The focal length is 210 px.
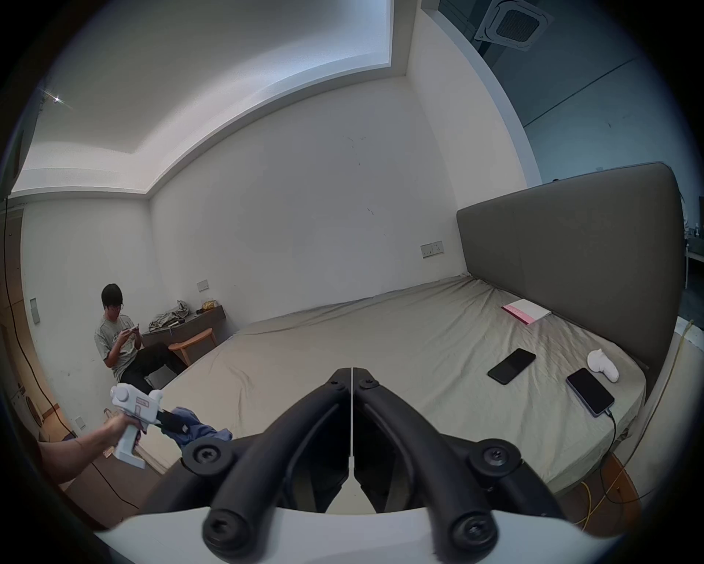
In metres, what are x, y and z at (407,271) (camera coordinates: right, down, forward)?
(0.424, -0.082, 1.568)

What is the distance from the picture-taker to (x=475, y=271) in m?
1.32

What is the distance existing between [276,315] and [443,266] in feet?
4.84

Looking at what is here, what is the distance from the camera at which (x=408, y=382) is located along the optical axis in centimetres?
58.5

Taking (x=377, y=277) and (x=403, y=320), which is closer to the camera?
(x=403, y=320)

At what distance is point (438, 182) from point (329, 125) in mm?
997

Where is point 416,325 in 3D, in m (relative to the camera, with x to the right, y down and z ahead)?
(0.304, 0.201, 0.941)

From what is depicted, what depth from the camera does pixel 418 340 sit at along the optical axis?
80.4 centimetres

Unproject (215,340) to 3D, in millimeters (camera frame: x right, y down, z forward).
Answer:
(-1207, 507, 1534)

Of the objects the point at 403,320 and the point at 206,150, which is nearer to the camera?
the point at 403,320

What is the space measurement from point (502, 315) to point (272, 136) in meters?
2.09

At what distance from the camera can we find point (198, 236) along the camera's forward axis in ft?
5.63

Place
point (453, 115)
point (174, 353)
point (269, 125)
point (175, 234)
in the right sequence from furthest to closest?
point (175, 234)
point (269, 125)
point (174, 353)
point (453, 115)

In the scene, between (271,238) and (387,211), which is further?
(271,238)

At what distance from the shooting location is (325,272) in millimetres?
1642

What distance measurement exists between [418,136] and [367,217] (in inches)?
31.58

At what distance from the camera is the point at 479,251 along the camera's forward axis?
3.872 feet

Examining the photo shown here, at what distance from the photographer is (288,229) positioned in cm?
160.6

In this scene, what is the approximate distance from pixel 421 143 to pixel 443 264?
3.208 feet

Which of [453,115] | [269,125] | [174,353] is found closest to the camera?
[453,115]

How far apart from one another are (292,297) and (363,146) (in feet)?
4.47

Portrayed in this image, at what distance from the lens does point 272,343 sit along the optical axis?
118.4cm

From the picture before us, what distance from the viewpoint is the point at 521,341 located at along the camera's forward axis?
542 mm
